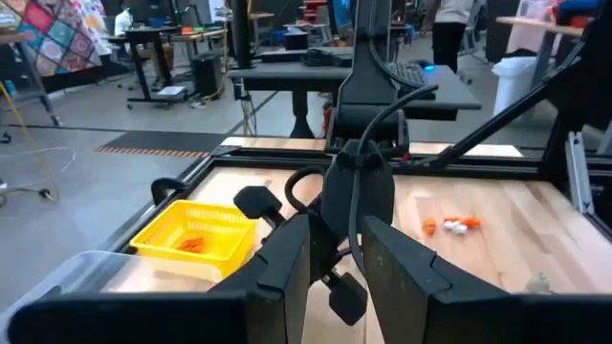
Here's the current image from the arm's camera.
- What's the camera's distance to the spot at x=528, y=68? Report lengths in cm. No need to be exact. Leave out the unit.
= 288
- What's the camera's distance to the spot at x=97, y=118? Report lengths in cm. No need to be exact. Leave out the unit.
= 403
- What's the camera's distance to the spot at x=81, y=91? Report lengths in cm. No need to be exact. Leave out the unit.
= 534
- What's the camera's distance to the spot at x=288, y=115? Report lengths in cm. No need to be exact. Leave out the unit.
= 356
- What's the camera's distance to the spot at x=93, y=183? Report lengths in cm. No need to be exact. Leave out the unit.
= 255
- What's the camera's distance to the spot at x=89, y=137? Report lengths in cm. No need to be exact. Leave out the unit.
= 350
